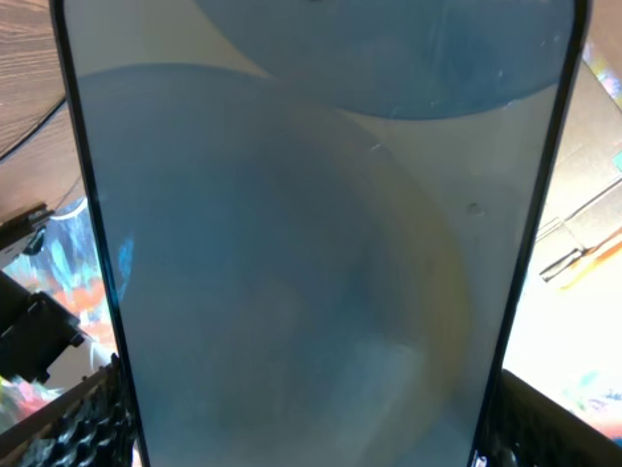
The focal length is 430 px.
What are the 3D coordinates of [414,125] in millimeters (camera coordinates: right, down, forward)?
(16, -17, 68)

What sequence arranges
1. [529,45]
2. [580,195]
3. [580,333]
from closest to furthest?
[529,45] < [580,195] < [580,333]

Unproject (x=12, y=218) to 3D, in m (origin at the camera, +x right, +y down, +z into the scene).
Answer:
(-0.369, -0.019, 0.529)

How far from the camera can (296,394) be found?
0.287ft

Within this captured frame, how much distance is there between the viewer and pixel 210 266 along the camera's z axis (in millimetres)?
78

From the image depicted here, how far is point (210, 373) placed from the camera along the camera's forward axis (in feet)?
0.279

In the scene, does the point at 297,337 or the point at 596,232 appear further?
the point at 596,232

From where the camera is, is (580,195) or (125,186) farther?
(580,195)

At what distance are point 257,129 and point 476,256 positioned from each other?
43mm

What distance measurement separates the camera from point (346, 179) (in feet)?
0.236

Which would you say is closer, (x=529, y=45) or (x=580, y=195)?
(x=529, y=45)

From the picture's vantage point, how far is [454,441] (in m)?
0.088

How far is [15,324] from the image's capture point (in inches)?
17.57

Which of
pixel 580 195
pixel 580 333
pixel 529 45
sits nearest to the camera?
pixel 529 45

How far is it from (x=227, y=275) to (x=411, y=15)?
2.04 inches

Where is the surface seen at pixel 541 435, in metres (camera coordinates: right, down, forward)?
(0.039, 0.034, 0.071)

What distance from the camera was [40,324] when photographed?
451 mm

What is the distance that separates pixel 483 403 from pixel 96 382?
2.93 inches

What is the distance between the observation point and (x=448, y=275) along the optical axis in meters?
0.077

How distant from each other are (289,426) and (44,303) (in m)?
0.465

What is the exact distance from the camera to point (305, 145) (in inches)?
2.76

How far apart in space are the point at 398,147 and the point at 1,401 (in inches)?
63.65

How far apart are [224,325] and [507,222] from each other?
5.4cm
